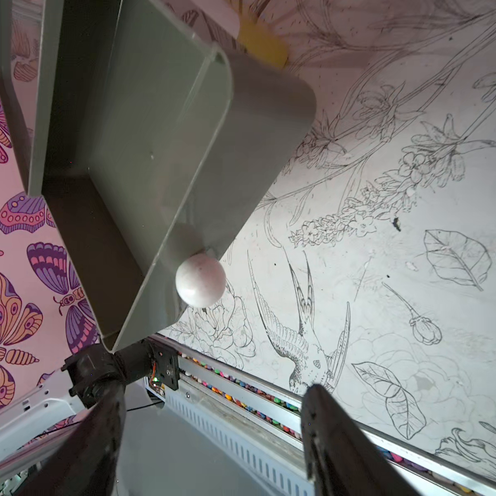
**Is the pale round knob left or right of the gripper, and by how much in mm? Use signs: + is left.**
8

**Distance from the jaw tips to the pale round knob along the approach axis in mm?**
62

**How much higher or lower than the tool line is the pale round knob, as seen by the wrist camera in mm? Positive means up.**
10

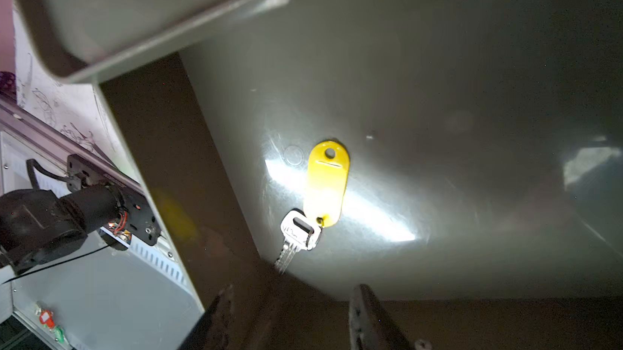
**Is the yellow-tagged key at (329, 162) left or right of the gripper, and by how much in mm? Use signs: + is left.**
-17

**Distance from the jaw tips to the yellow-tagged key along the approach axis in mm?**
58

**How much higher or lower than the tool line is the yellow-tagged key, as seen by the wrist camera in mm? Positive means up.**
25

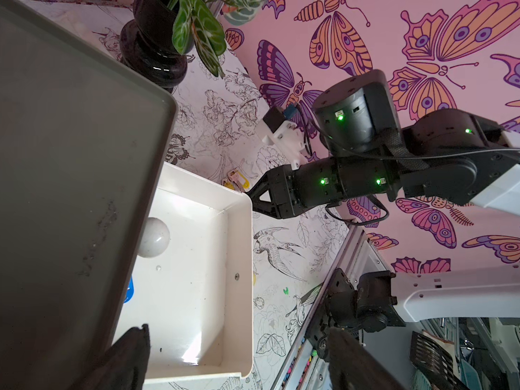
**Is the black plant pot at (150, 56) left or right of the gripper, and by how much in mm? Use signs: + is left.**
134

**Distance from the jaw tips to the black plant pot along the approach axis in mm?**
349

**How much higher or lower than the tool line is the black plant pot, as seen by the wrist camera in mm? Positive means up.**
117

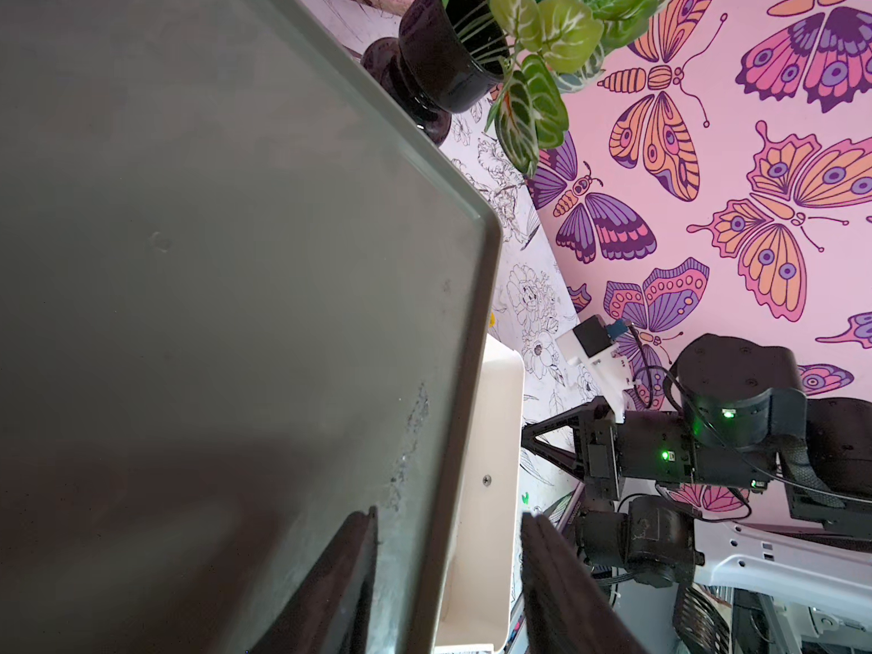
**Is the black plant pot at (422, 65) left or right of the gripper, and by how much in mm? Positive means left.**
26

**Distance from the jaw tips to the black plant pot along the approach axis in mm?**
313

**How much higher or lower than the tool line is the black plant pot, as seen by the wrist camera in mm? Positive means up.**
124

